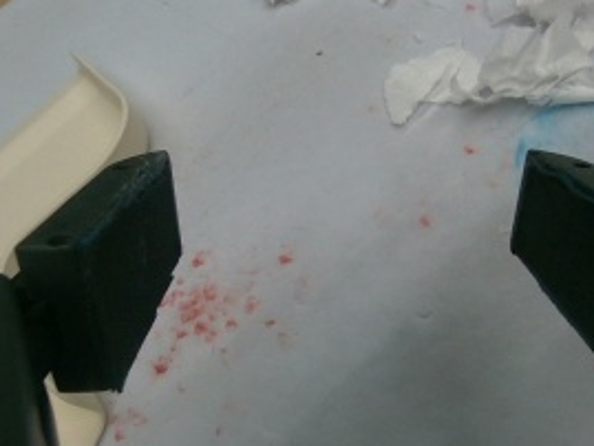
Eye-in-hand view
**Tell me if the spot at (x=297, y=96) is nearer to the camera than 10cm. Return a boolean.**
false

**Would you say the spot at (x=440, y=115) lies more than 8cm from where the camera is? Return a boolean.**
true

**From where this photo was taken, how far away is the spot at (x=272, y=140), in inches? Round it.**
It's about 7in away.

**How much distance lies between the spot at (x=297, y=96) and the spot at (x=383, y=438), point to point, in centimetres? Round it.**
roughly 13cm

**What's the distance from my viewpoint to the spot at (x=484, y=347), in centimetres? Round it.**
12cm, roughly.

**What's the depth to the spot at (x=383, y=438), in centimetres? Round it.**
Depth: 12cm.

